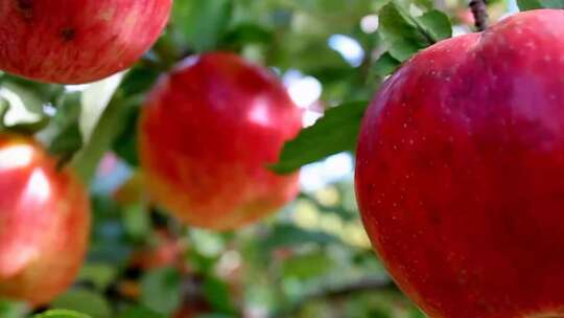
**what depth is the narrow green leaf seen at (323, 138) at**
0.505 meters

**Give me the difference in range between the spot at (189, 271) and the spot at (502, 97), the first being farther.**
0.358 meters

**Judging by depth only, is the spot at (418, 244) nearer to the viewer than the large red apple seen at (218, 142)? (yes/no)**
yes

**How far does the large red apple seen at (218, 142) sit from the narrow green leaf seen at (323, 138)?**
0.130 meters

